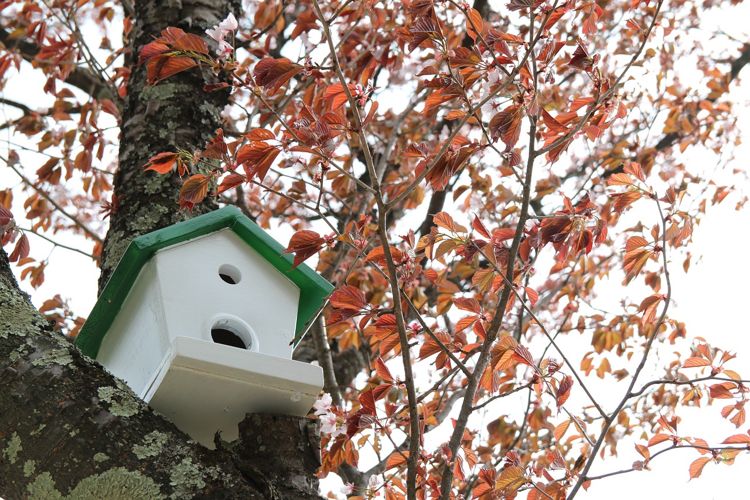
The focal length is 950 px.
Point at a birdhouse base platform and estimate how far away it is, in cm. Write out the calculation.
Location: (227, 387)
Edge pixels: (143, 390), (321, 384)
Apparent size = sqrt((321 - 143)**2 + (390 - 384)**2) = 178 px
True size ~ 14.6 cm
Depth = focal length * true size / apparent size = 950 * 14.6 / 178 = 77.9 cm
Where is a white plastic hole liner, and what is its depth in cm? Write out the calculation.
Location: (232, 327)
Edge pixels: (205, 320), (257, 337)
Apparent size = sqrt((257 - 205)**2 + (337 - 320)**2) = 55 px
True size ~ 4.9 cm
Depth = focal length * true size / apparent size = 950 * 4.9 / 55 = 84.6 cm
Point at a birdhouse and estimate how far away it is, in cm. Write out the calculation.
Location: (209, 323)
Edge pixels: (104, 290), (321, 371)
Apparent size = sqrt((321 - 104)**2 + (371 - 290)**2) = 232 px
True size ~ 20.9 cm
Depth = focal length * true size / apparent size = 950 * 20.9 / 232 = 85.6 cm
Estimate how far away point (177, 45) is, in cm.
79.1
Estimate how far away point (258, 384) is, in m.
0.772
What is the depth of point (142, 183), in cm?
99.3
